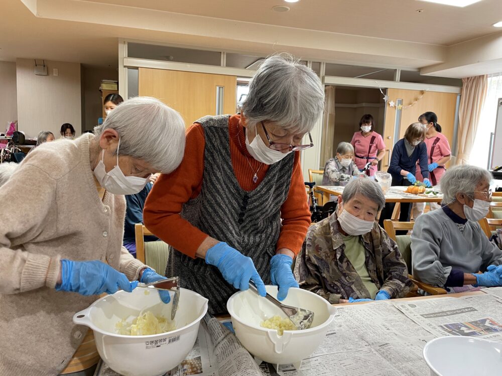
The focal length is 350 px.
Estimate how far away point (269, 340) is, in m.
0.803
